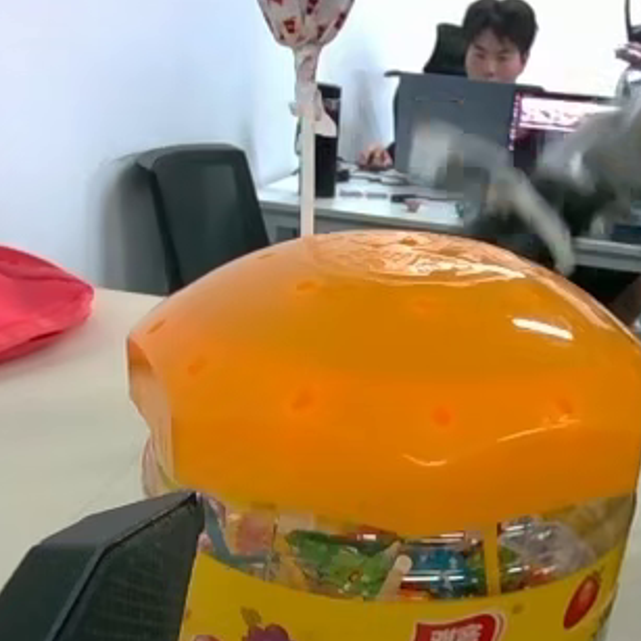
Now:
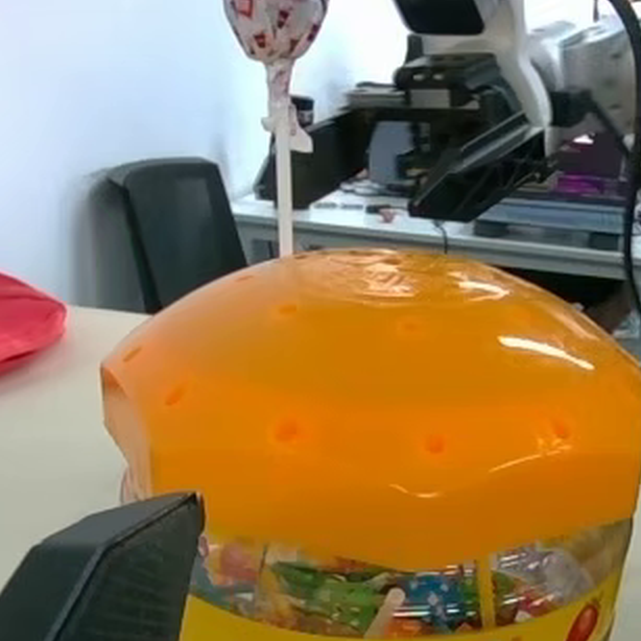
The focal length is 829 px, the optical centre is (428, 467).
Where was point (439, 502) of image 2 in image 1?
[445, 471]
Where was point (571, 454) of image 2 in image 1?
[574, 429]
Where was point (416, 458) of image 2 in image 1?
[424, 428]
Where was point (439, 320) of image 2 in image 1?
[450, 299]
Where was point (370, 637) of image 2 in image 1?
[378, 601]
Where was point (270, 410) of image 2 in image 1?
[286, 380]
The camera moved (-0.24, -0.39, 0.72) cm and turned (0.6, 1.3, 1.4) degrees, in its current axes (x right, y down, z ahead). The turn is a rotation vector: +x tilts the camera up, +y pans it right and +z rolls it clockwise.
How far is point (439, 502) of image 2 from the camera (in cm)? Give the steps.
Match in image 1: (445, 471)
Lens distortion: small
Without the rotation = (445, 471) rotated by (-0.6, -1.3, -1.4) degrees = (426, 479)
Parallax in y = 479 - 502 = -23 px
Pixels from centre = 479 - 467 = 12 px
Depth = (focal length * move down - pixels from centre * move ahead) / parallax = (829 * (-0.39) - 12 * 0.72) / (-23) = (-323.31 - 8.64) / (-23) = -331.95 / (-23) = 14.4 cm
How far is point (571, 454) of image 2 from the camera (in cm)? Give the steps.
Match in image 1: (574, 429)
Lens distortion: small
Without the rotation = (574, 429) rotated by (-0.6, -1.3, -1.4) degrees = (554, 435)
Parallax in y = 435 - 454 = -19 px
Pixels from centre = 435 - 467 = -32 px
Depth = (focal length * move down - pixels from centre * move ahead) / parallax = (829 * (-0.39) - (-32) * 0.72) / (-19) = (-323.31 - (-23.04)) / (-19) = -300.27 / (-19) = 15.8 cm
